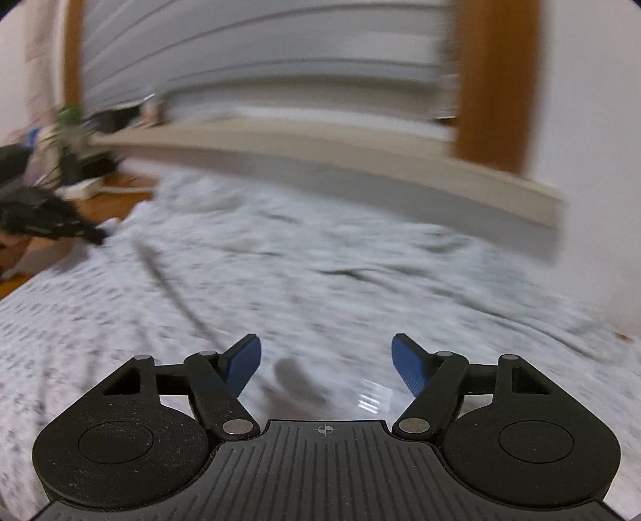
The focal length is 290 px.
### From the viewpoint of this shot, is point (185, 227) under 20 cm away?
no

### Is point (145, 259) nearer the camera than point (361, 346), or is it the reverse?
point (361, 346)

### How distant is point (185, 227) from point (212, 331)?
17.9 cm

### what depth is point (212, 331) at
19.4 cm

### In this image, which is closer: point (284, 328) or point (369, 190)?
point (284, 328)

